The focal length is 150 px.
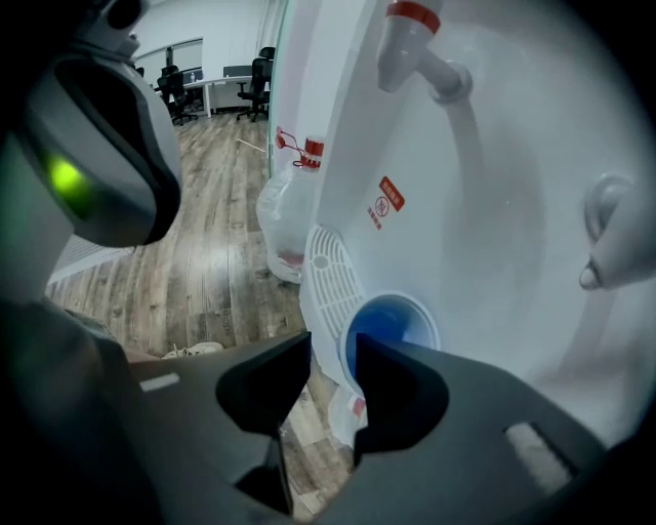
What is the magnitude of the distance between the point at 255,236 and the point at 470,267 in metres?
0.802

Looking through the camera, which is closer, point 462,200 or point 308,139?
point 462,200

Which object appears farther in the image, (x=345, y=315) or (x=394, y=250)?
(x=345, y=315)

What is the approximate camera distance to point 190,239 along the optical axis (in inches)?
24.37

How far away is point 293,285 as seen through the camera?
2.096 ft

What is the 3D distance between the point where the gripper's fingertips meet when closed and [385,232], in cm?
10.4

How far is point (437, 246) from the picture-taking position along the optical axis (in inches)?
3.65

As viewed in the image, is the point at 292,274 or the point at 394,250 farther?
the point at 292,274

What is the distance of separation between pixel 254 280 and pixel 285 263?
0.740 feet

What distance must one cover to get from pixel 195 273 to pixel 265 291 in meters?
0.340

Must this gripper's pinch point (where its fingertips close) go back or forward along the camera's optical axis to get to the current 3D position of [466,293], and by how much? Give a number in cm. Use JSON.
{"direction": "back", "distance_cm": 3.0}

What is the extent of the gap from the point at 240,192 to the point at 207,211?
24.5cm

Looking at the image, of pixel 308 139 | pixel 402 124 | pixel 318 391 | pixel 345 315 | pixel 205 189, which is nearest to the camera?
pixel 402 124

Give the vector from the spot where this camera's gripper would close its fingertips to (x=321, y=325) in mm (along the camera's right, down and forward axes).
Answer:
(-3, 16, 54)

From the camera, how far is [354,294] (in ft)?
0.597

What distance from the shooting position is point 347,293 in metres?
0.182

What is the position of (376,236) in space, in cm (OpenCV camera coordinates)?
(4.6, -2.6, 15.0)

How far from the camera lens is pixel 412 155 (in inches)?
3.64

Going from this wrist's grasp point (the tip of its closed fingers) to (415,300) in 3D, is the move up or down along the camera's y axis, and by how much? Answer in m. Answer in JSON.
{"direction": "up", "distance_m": 0.022}

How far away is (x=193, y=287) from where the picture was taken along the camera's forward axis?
20.35 inches

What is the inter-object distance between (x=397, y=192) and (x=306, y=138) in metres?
0.277

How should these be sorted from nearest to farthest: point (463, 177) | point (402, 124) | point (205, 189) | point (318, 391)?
1. point (463, 177)
2. point (402, 124)
3. point (318, 391)
4. point (205, 189)

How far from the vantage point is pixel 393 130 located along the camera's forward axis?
0.099 m

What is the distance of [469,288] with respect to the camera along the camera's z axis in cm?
7.4

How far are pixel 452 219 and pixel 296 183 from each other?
0.300m

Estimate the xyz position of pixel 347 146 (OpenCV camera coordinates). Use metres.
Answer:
(0.017, -0.116, 0.133)

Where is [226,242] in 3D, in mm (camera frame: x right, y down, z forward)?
(-505, -95, 662)
